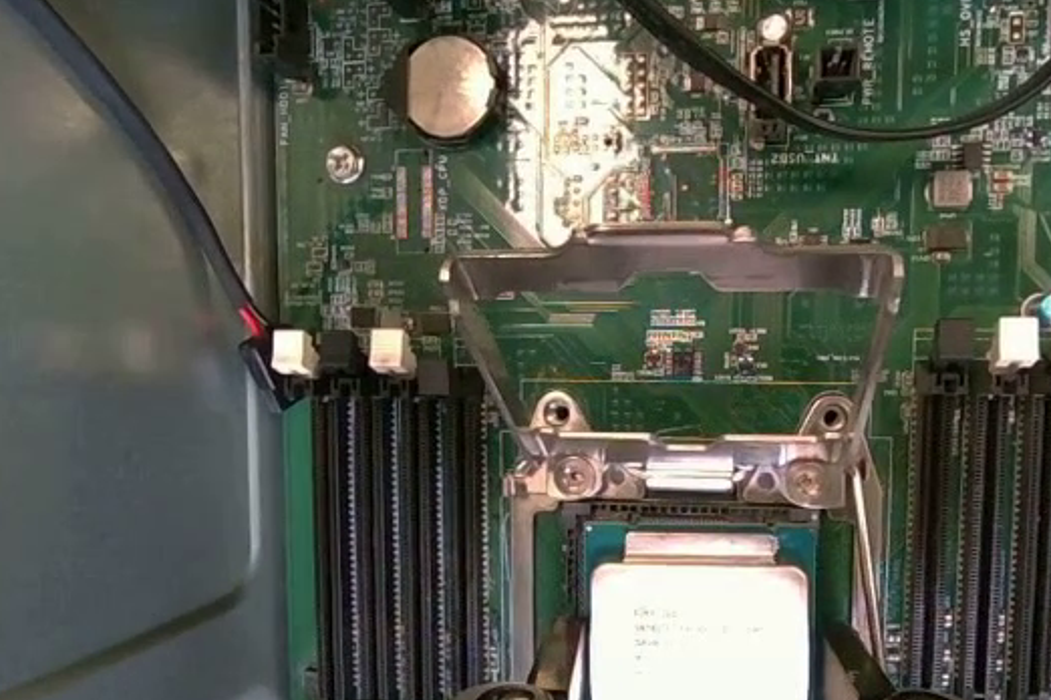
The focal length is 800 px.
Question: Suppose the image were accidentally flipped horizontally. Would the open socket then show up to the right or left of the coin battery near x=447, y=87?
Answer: left

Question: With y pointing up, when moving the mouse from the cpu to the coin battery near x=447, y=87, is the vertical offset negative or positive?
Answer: positive

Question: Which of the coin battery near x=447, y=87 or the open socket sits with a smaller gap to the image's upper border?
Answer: the coin battery

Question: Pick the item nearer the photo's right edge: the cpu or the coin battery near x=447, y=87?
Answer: the cpu

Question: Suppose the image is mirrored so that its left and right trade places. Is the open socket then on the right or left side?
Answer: left

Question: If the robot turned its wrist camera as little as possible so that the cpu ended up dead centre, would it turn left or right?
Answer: right

